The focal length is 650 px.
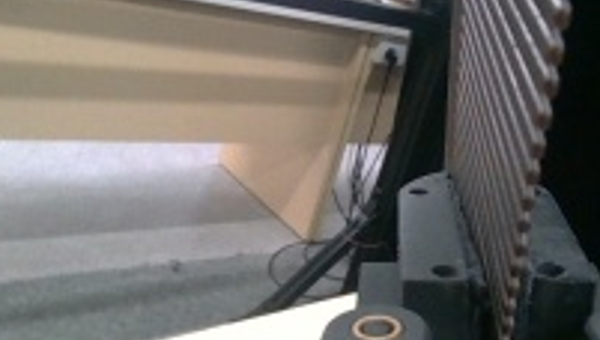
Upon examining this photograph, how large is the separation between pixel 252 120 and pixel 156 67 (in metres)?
0.309

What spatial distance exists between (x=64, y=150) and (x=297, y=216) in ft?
2.603

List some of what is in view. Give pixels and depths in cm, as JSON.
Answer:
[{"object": "ridged spatula", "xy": [508, 87], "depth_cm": 7.5}]

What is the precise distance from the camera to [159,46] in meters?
1.555

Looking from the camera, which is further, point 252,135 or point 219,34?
point 252,135

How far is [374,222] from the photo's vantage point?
1.565m

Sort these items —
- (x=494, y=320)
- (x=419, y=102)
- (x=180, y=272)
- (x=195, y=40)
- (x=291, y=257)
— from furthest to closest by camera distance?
(x=291, y=257), (x=180, y=272), (x=195, y=40), (x=419, y=102), (x=494, y=320)

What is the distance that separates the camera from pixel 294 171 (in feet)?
6.782

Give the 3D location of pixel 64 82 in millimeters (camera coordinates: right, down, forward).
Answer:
(-488, -182, 1482)

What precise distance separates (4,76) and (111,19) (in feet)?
0.786

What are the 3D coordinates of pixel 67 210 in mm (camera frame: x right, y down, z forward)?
(-630, 117, 1905)

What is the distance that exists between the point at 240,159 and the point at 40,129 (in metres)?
0.861

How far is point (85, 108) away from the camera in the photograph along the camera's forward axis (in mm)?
1533

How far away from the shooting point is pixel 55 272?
5.419 ft

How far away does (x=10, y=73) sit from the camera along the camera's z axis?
1.417 m

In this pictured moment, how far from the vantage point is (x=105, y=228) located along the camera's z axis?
1859mm

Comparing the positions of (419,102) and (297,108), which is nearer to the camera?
(419,102)

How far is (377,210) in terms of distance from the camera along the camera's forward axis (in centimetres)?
155.9
